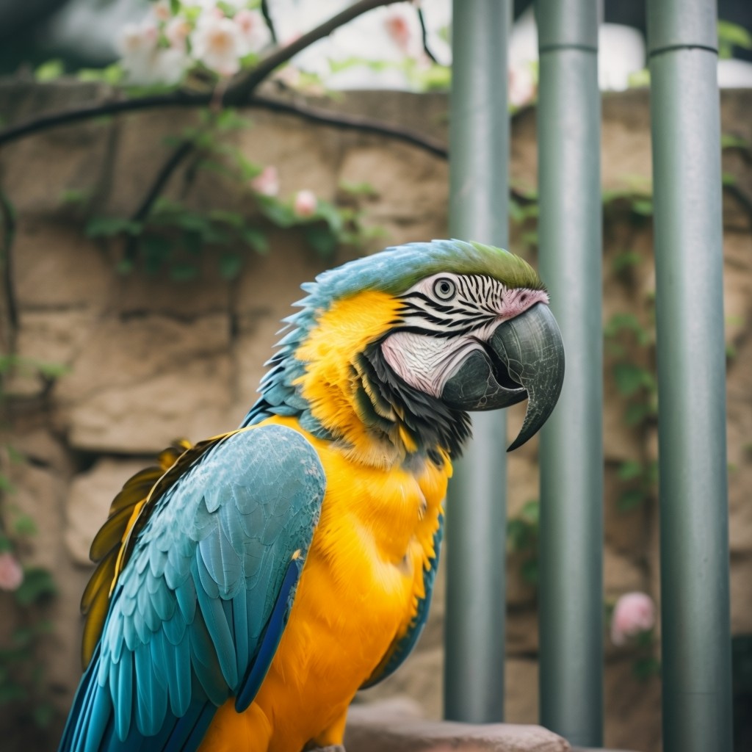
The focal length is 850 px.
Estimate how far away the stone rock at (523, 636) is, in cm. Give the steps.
Opposite edges: (524, 609), (524, 658)
Real size ≈ 15.0 cm
Size in pixels = 658 − 609 = 49 px
Distance from the camera = focal length × real size / size in pixels = 850 × 15.0 / 49 = 260.2 cm
